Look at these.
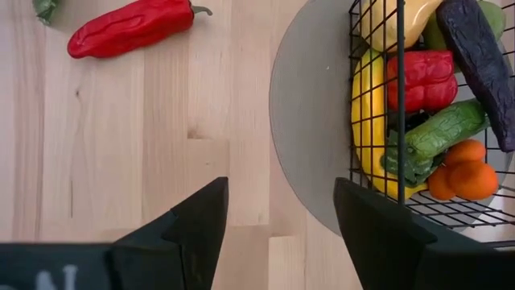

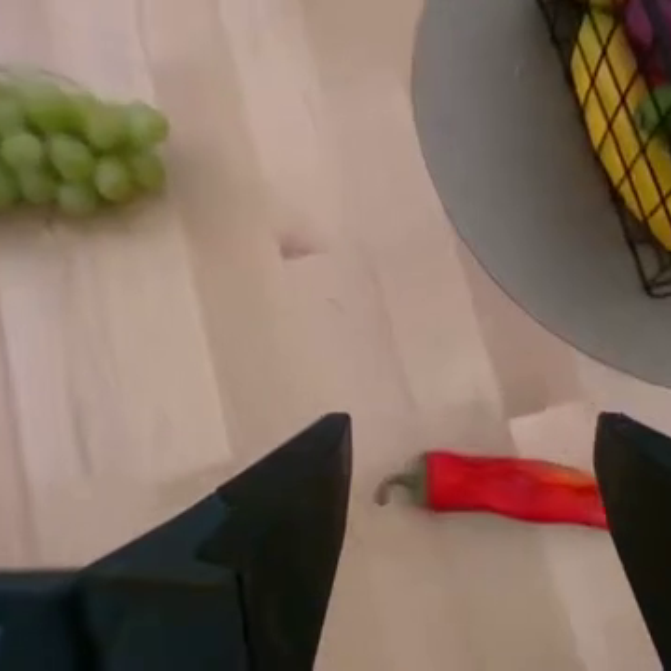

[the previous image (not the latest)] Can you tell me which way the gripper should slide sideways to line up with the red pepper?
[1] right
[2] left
2
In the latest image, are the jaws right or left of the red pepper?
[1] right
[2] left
2
